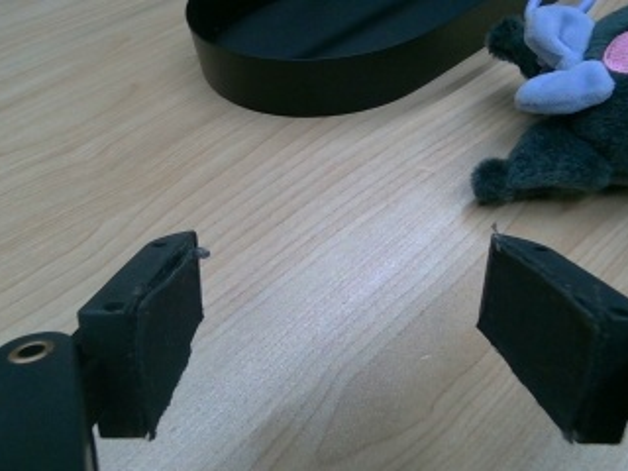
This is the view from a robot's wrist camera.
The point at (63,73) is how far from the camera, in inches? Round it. 10 in
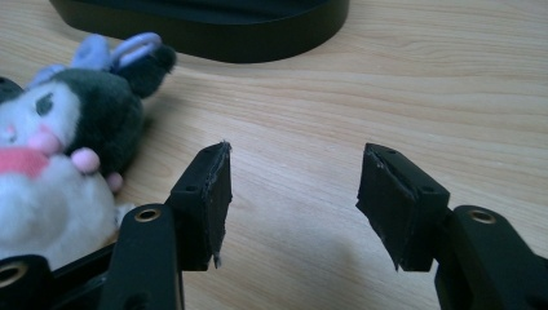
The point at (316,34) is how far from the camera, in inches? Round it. 8 in
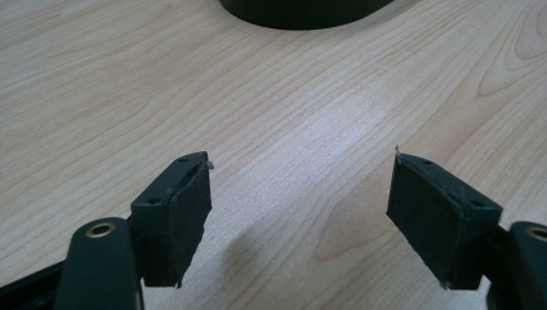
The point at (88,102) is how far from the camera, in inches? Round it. 7 in
